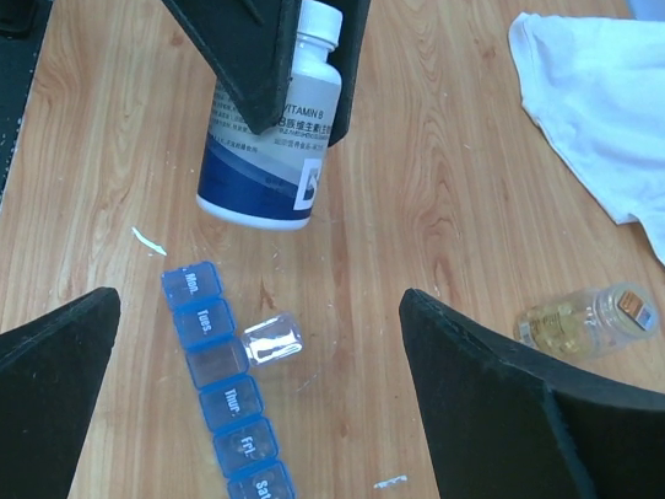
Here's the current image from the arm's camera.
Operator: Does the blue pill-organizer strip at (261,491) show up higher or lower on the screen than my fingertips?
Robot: lower
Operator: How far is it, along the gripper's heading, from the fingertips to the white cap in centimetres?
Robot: about 9 cm
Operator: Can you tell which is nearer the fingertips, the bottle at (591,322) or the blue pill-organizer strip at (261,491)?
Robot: the blue pill-organizer strip
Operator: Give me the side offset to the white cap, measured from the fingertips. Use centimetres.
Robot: right: 2 cm
